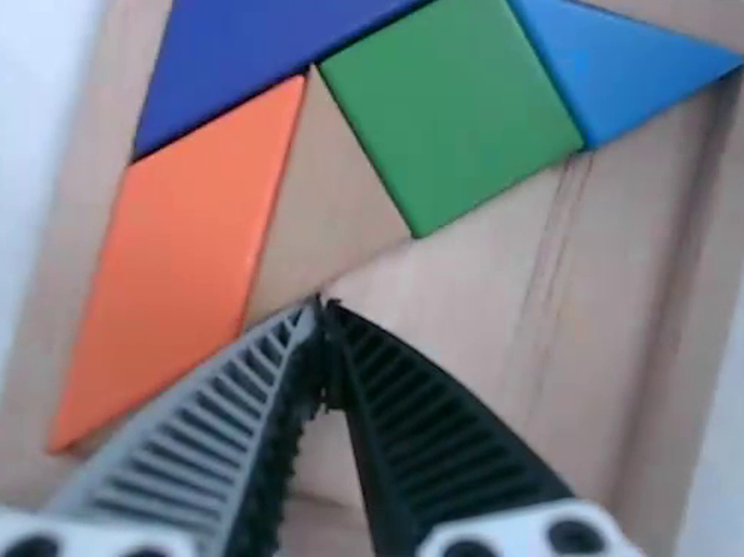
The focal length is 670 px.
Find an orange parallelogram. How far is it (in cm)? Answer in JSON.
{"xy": [177, 267], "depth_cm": 11.7}
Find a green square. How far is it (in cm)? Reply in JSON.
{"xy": [449, 105], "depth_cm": 12.1}
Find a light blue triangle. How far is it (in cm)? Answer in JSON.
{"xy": [615, 59], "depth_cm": 12.5}
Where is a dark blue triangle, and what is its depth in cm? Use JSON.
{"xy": [273, 3], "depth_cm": 11.7}
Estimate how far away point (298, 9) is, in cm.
11.7
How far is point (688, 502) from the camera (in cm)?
12.2
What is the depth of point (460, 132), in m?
0.121
